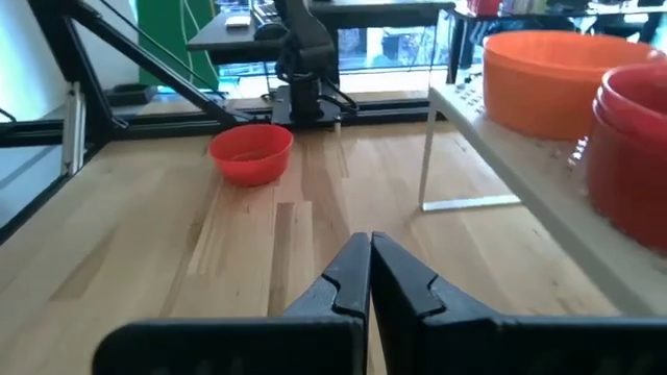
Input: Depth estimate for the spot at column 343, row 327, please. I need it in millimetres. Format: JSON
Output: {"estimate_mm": 35}
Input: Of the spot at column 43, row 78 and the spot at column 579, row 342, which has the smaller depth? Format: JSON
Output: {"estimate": "spot at column 579, row 342"}
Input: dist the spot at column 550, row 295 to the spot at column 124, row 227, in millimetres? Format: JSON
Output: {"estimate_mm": 474}
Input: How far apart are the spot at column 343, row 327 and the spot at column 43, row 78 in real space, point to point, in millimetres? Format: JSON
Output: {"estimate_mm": 3659}
